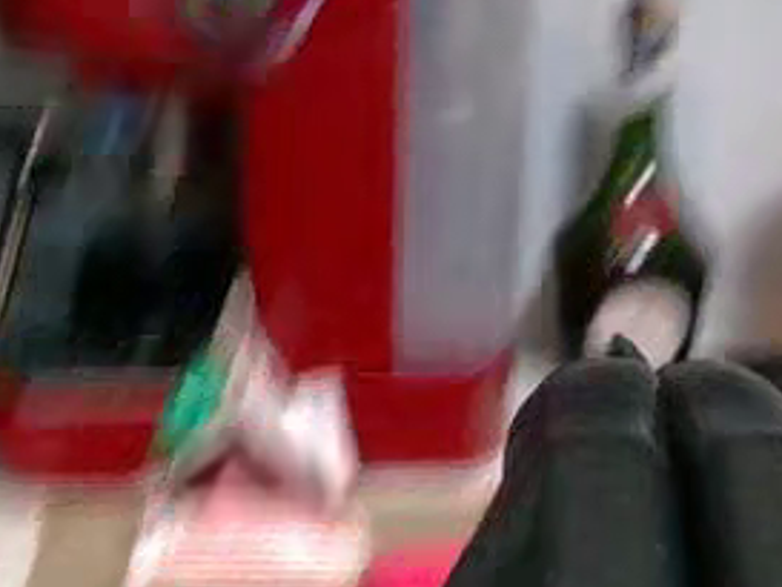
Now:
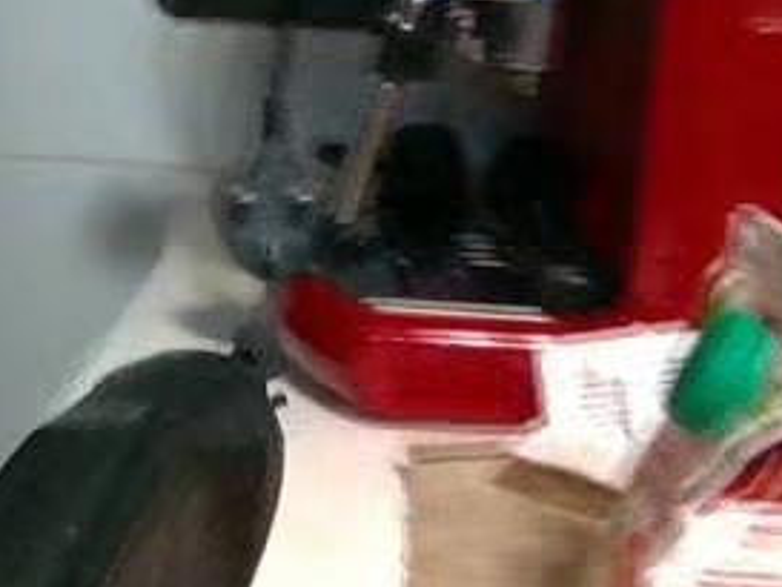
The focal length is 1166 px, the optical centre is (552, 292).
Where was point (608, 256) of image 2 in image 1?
hidden
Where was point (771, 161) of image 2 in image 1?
[353, 248]
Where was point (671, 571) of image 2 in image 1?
[147, 558]
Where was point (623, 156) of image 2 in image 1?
[239, 251]
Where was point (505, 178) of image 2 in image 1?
[176, 276]
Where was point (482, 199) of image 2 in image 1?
[160, 295]
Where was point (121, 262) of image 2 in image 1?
out of view
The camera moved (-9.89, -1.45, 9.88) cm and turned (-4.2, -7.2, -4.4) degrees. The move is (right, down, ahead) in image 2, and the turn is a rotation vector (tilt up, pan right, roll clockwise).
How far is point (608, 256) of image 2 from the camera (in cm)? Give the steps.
In image 1: hidden, so can't triangulate
Depth by eye ≈ 45.7 cm
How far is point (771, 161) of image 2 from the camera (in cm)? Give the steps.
In image 1: (353, 248)
Lens distortion: small
Corrected for the turn = (353, 248) rotated by (4.2, 7.2, 4.4) degrees = (508, 154)
Disparity in x = 508 - 771 = -263 px
Pixels from centre = 508 - 552 = -44 px
Depth = (focal length * move right - pixels from centre * move ahead) / disparity = (1166 * (-9.89) - (-44) * 9.88) / (-263) = (-11531.74 - (-434.72)) / (-263) = -11097.02 / (-263) = 42.2 cm
